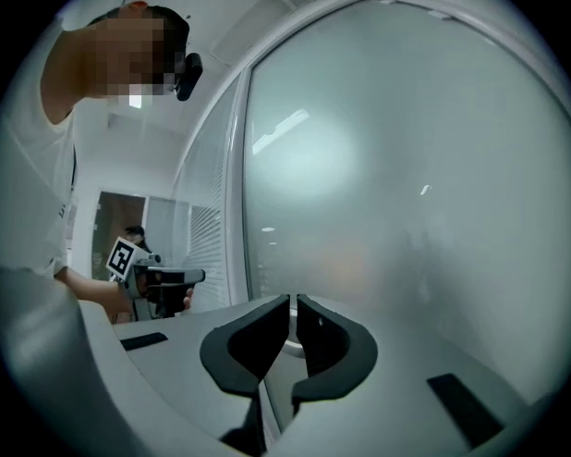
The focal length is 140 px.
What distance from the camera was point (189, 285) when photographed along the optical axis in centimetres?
24.0

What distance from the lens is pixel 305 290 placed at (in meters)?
0.256

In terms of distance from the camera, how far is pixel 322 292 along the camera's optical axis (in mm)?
233

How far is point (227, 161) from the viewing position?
16.48 inches

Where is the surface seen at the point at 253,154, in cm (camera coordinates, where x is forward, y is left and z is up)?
(40.7, 10.2, 23.4)

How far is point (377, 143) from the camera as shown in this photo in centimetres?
18.5

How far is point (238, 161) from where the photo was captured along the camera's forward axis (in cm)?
40.3

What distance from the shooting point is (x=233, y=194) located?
0.375 m

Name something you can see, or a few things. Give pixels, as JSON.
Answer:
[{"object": "door glass", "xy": [404, 179]}]

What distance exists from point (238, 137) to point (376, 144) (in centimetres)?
43.2

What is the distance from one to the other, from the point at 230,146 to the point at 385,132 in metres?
0.452

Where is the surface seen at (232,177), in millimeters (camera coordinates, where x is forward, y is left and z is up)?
(385, 158, 153)

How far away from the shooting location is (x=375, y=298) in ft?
0.570
